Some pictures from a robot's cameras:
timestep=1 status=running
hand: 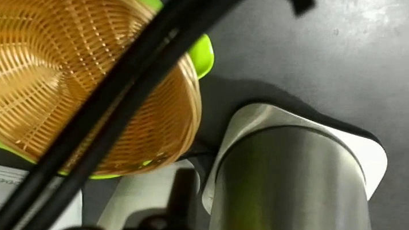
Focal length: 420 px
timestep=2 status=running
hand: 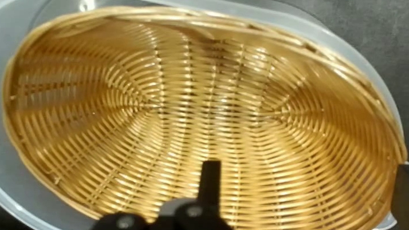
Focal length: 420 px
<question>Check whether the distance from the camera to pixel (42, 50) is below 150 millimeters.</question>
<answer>No.</answer>
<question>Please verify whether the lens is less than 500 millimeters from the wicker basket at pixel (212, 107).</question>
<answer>Yes.</answer>
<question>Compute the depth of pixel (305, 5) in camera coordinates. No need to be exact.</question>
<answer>263 millimeters.</answer>
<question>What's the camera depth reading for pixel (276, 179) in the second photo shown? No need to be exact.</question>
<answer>279 millimeters.</answer>
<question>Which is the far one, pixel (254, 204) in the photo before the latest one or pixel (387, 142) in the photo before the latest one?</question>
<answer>Pixel (387, 142) in the photo before the latest one.</answer>
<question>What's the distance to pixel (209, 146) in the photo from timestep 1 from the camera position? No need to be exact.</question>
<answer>448 millimeters.</answer>
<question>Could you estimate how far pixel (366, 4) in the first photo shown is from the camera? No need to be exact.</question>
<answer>350 millimeters.</answer>
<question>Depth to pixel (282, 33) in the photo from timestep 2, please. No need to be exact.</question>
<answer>195 millimeters.</answer>
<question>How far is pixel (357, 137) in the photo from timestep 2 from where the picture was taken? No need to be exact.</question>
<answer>246 millimeters.</answer>
